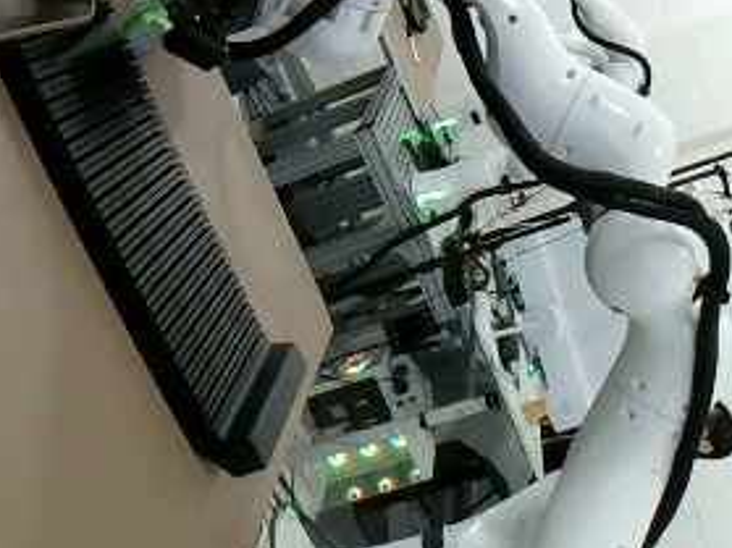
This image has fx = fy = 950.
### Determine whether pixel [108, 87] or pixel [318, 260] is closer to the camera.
Pixel [108, 87].

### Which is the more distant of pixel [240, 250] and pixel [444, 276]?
Pixel [444, 276], I'd say.

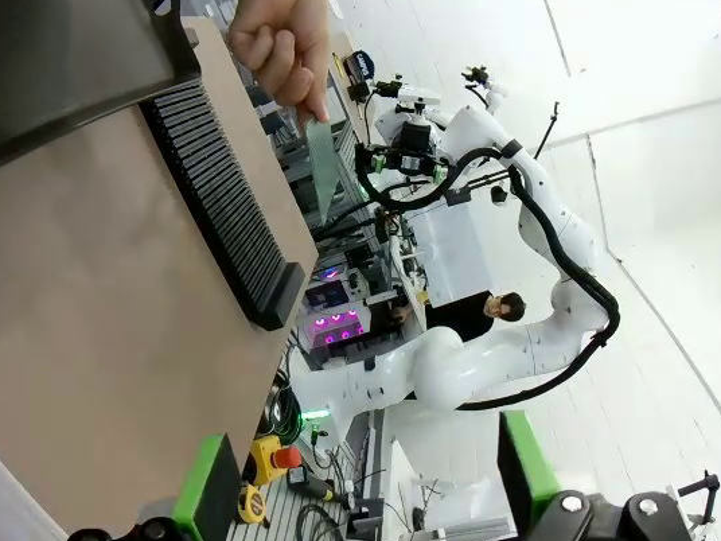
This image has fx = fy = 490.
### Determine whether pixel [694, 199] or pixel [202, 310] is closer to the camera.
Pixel [202, 310].

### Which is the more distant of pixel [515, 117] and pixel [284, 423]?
Pixel [515, 117], I'd say.

